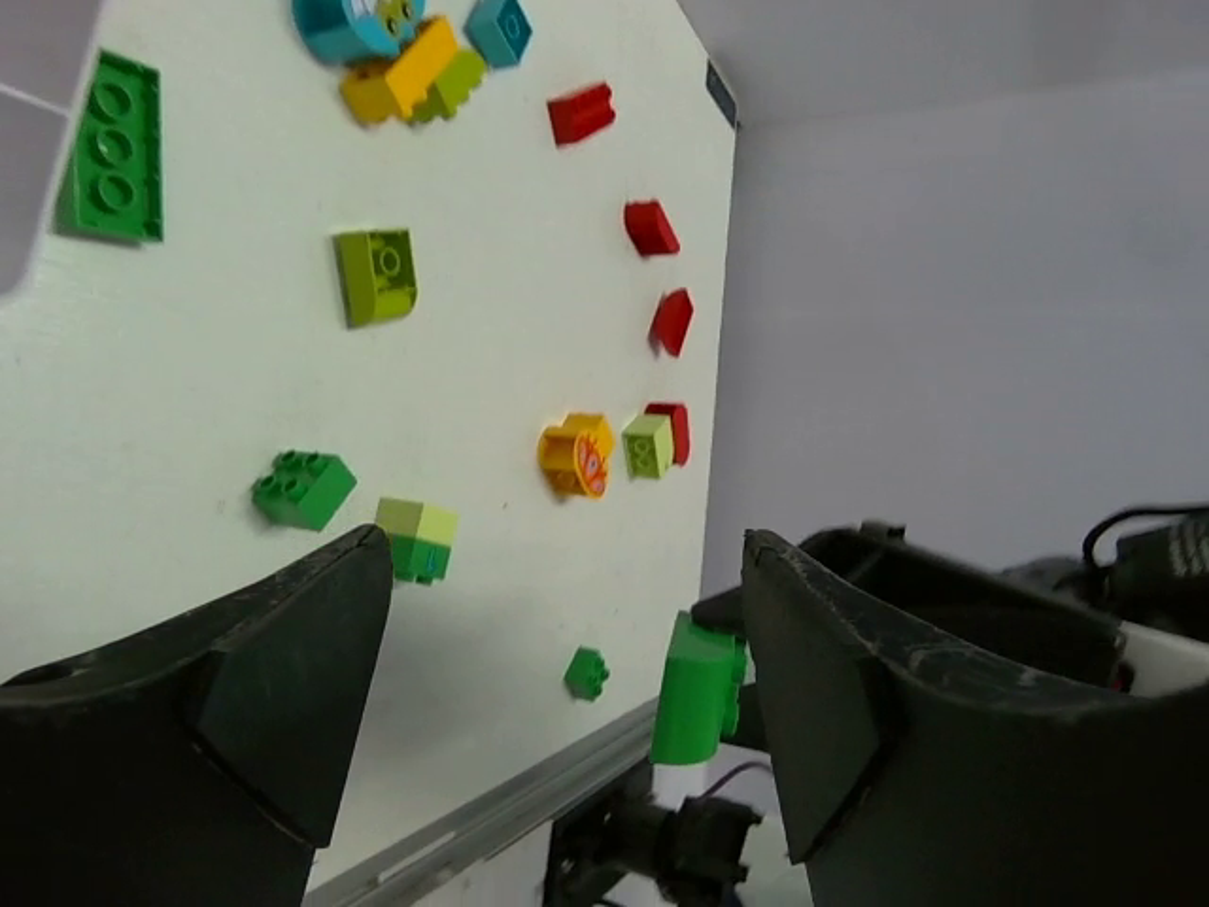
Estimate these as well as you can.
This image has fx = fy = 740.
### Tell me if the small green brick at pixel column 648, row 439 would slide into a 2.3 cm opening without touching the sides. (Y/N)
N.

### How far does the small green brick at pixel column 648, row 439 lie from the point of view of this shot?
~0.666 m.

